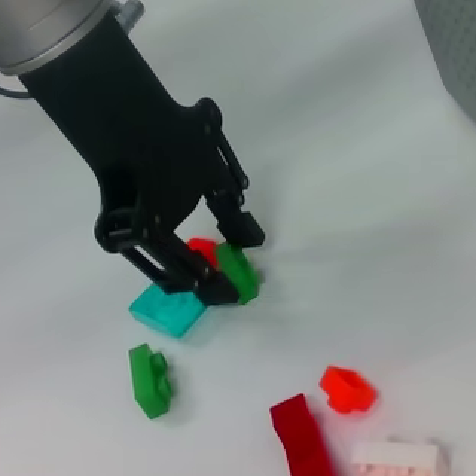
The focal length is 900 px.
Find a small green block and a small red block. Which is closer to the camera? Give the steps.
Small green block: pixel (148, 365), depth ≈ 40.3 cm
Small red block: pixel (348, 393), depth ≈ 35.0 cm
Comparison: 35.0 < 40.3
Answer: small red block
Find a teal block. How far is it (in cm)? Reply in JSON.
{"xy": [174, 313], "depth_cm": 42.9}
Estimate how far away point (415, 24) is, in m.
0.552
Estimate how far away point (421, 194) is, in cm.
43.4
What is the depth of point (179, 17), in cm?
70.4
